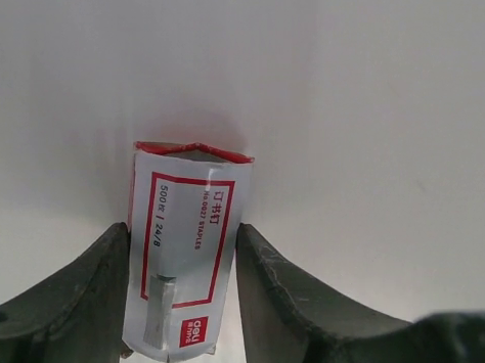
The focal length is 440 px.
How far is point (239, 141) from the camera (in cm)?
14.4
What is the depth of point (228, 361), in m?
0.173
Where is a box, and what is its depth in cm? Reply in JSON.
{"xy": [189, 185], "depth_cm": 12.5}
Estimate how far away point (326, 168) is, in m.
0.147
